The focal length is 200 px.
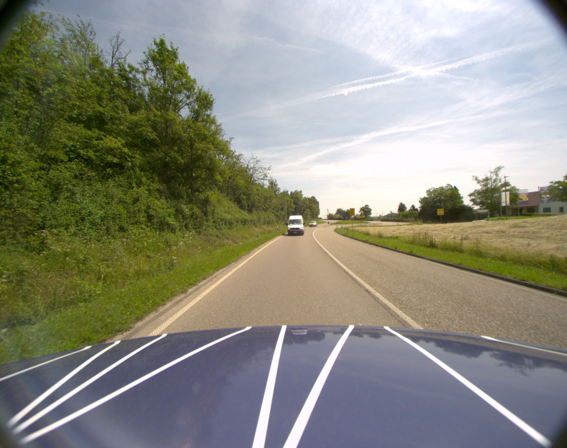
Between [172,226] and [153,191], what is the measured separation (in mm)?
2030

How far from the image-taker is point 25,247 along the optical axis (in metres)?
4.95

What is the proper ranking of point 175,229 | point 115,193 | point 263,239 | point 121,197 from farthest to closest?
point 263,239 → point 175,229 → point 121,197 → point 115,193

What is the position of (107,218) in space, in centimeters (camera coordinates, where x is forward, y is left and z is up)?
(720, 642, 28)

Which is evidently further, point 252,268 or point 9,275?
point 252,268

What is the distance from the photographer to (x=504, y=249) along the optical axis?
761 centimetres

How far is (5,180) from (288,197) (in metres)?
54.3

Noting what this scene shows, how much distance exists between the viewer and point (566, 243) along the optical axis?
26.5 feet

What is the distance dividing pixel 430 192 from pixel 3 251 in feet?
272

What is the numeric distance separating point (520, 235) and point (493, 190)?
197ft

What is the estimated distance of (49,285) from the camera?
161 inches

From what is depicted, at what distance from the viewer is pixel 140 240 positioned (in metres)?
8.32

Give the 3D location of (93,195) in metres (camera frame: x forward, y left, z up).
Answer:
(7.23, 6.94, 1.12)

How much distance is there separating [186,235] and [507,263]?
13552mm

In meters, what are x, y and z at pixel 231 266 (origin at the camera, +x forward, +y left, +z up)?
(7.60, 2.03, -1.55)

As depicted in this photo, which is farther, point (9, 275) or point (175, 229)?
point (175, 229)

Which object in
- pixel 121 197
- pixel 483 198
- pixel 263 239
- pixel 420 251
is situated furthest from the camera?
pixel 483 198

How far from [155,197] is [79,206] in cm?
363

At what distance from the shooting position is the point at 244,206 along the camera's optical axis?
28552 mm

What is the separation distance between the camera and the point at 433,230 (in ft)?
56.1

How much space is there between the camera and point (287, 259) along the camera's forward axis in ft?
30.5

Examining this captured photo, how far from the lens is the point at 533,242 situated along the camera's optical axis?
29.8ft

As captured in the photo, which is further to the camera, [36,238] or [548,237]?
[548,237]
